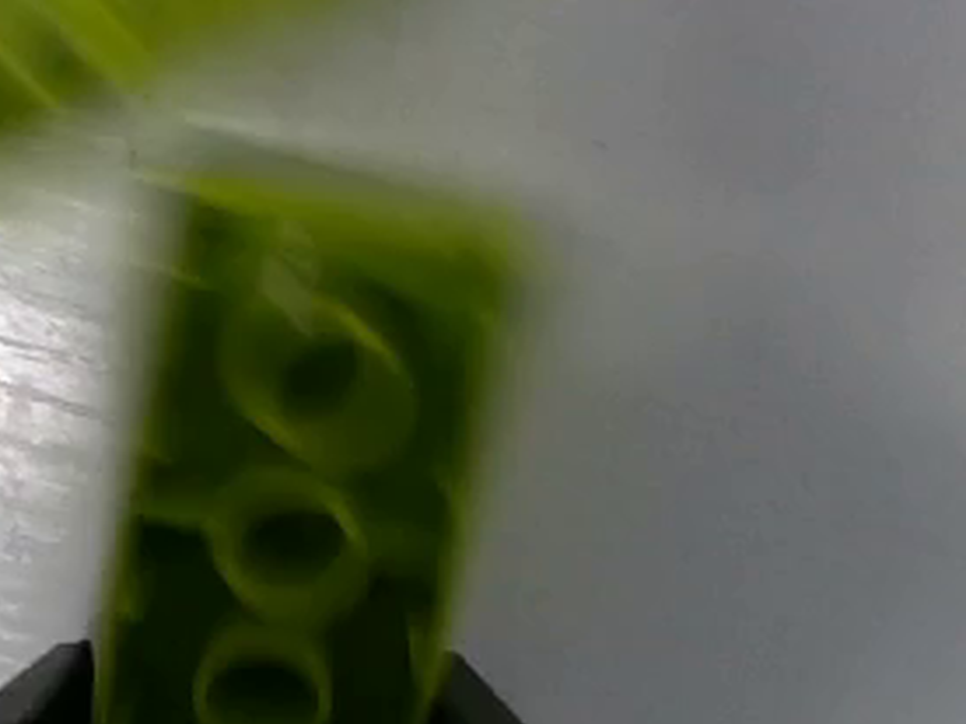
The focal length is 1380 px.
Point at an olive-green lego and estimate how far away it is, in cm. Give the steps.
Pixel: (267, 659)
Edges: (135, 482), (463, 532)
Span in the image = √((463 - 135)² + (532 - 482)²) = 332 px
Physical span ≈ 3.0 cm
Distance = focal length · physical span / span in the image = 1380 · 3.0 / 332 = 12.5 cm
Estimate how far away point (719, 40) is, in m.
0.12
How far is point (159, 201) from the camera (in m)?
0.13
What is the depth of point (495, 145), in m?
0.12
